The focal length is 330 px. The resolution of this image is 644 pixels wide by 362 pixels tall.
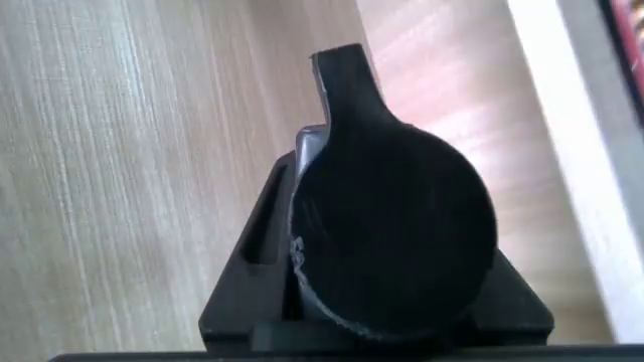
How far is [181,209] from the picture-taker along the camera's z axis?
0.961 ft

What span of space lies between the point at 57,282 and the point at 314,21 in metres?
0.41

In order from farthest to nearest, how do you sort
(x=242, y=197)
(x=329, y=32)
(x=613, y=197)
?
(x=329, y=32) > (x=242, y=197) > (x=613, y=197)

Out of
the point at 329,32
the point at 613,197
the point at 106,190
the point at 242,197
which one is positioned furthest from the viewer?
the point at 329,32

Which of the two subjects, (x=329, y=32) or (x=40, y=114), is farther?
(x=329, y=32)

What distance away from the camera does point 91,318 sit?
0.784 ft

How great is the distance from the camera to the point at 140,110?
28.7 centimetres

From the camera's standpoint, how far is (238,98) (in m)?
0.35

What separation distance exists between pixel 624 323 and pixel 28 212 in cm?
39.9

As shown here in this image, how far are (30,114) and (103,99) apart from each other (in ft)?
0.16

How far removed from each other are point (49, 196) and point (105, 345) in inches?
4.56

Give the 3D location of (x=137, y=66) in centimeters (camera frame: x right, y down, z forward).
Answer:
(-16.3, -10.1, 29.2)

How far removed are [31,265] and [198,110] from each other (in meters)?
0.18

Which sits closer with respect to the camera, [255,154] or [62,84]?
[62,84]

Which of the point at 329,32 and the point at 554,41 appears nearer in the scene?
the point at 554,41

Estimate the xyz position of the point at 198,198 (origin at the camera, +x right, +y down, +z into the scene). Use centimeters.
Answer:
(-11.2, 1.7, 30.4)

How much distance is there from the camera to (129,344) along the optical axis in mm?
251

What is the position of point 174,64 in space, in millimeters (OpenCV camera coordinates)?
(-140, -111, 315)

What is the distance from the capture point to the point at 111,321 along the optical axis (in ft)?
0.81

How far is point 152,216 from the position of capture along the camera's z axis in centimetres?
27.7

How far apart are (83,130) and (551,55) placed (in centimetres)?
34.1

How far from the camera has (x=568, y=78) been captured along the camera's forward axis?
20.7 cm

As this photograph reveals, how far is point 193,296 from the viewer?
0.29 meters
